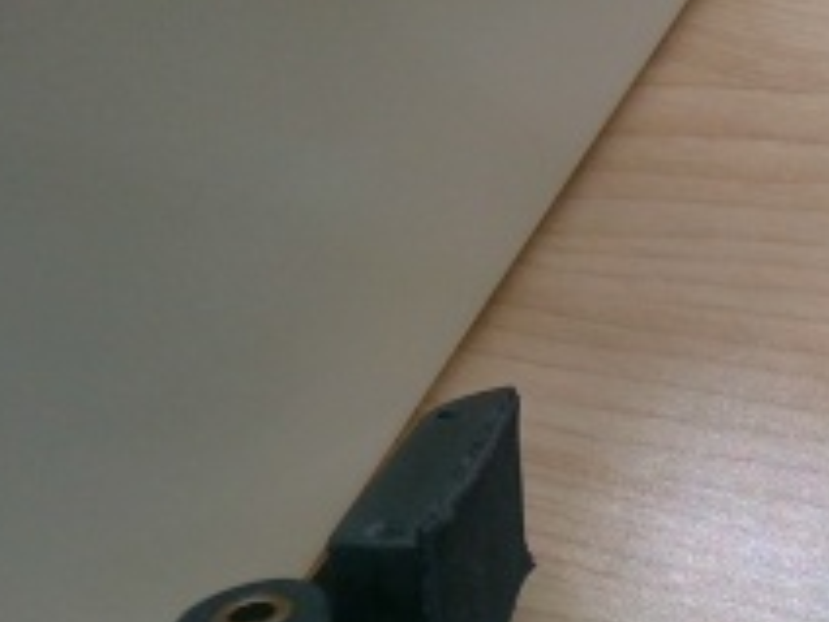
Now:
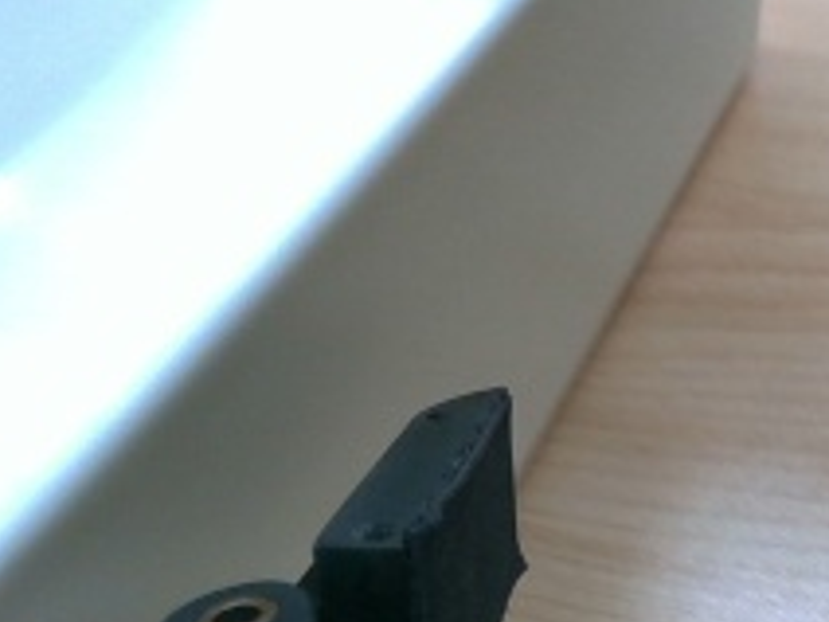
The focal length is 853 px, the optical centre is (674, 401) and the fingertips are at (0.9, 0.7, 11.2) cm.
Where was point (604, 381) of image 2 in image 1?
[558, 259]
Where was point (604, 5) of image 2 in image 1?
out of view
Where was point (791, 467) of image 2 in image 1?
[778, 369]
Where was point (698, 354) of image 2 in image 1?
[673, 232]
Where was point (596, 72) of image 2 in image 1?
out of view
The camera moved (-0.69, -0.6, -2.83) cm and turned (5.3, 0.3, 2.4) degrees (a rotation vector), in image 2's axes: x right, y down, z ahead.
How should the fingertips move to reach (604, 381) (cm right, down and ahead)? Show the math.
Match in image 1: (558, 259)
Lens distortion: small
Without the rotation = (558, 259) rotated by (-5.3, -0.3, -2.4) degrees = (551, 344)
Disparity in x = 551 - 604 = -53 px
Pixels from centre = 551 - 674 = -123 px
Depth = (focal length * move right - pixels from centre * move ahead) / disparity = (853 * (-0.69) - (-123) * (-2.83)) / (-53) = (-588.57 - 348.09) / (-53) = -936.66 / (-53) = 17.7 cm
Right of the camera = (x - centre x) * depth / focal length = (604 - 674) * 17.7 / 853 = -1.5 cm
Down from the camera = (y - centre y) * depth / focal length = (381 - 401) * 17.7 / 853 = -0.4 cm
From the fingertips = (right, down, depth) - fingertips = (-1.5, -0.4, 17.7) - (0.9, 0.7, 11.2) = (-2.4, -1.1, 6.5) cm
Between the fingers? no
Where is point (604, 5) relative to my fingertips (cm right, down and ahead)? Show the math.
Match in image 1: out of view, so can't triangulate
Depth: about 15.2 cm
Right of the camera = (x - centre x) * depth / focal length = (604 - 674) * 15.2 / 853 = -1.2 cm
Down from the camera = (y - centre y) * depth / focal length = (5 - 401) * 15.2 / 853 = -7.1 cm
From the fingertips = (right, down, depth) - fingertips = (-1.2, -7.1, 15.2) - (0.9, 0.7, 11.2) = (-2.1, -7.8, 4.0) cm
Between the fingers? no
